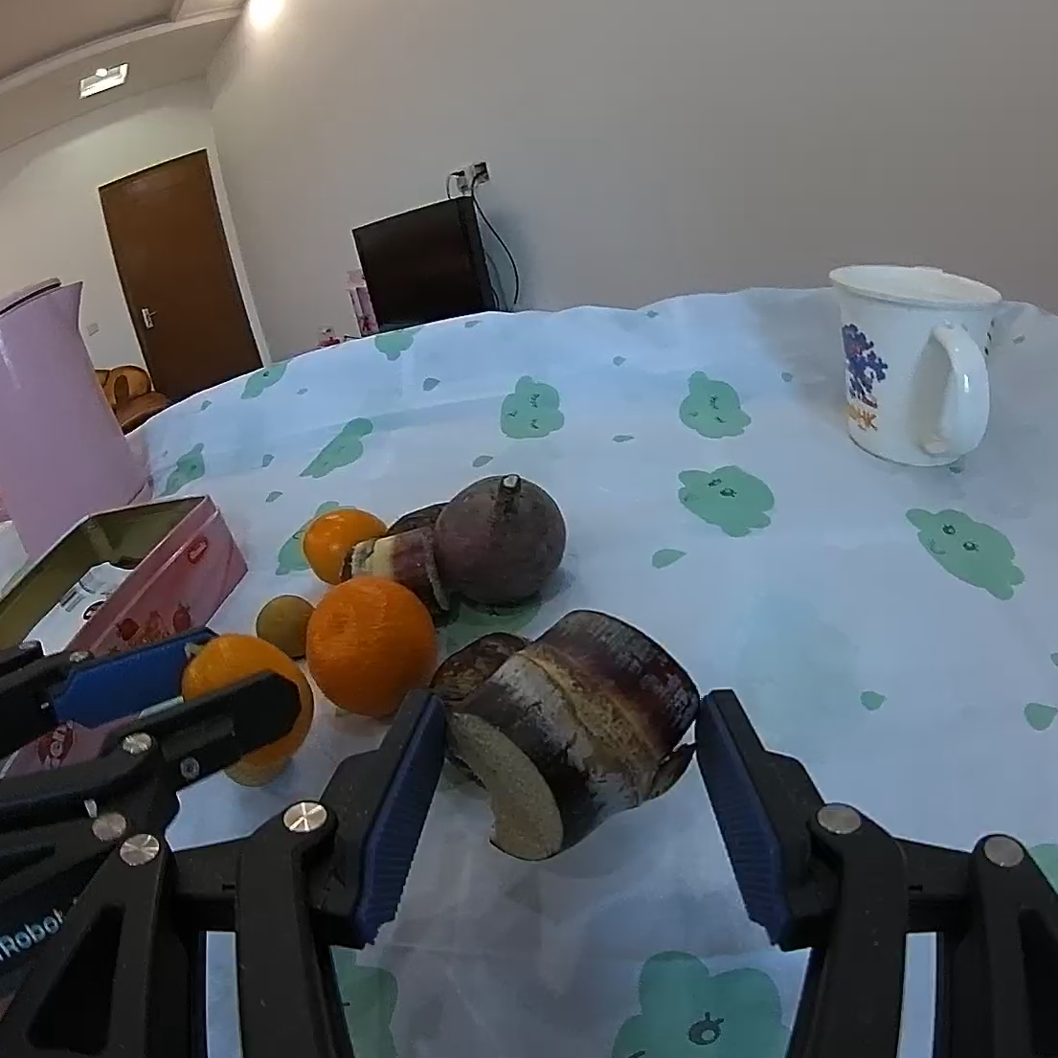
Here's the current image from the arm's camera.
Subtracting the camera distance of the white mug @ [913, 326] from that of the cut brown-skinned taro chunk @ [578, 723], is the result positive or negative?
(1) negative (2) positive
1
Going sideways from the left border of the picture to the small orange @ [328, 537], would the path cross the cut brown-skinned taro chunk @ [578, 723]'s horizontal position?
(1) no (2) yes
1
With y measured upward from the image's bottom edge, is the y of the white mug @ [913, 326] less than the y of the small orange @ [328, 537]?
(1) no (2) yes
1
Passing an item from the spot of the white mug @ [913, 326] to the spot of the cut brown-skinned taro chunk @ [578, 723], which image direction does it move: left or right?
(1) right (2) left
2
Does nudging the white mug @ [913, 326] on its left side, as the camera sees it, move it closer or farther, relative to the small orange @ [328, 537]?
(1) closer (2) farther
2
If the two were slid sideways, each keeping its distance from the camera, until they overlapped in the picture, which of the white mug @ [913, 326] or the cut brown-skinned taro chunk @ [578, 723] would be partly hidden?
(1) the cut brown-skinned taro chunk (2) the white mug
2
